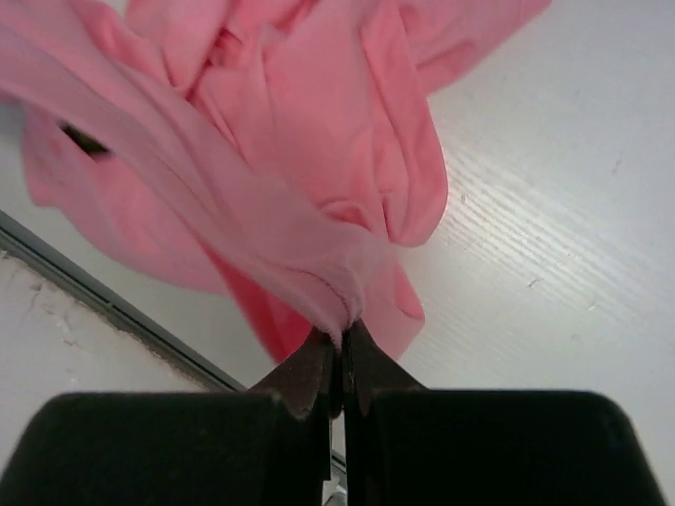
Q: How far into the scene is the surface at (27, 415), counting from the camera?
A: 0.299 metres or so.
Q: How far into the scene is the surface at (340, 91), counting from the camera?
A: 0.211 metres or so.
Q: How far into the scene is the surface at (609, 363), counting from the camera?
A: 0.237 metres or so.
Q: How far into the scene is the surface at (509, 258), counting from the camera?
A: 0.239 metres or so.
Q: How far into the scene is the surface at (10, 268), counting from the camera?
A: 0.288 metres or so.
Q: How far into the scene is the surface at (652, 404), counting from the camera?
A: 0.235 metres or so.
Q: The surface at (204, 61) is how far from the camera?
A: 0.218 metres from the camera.
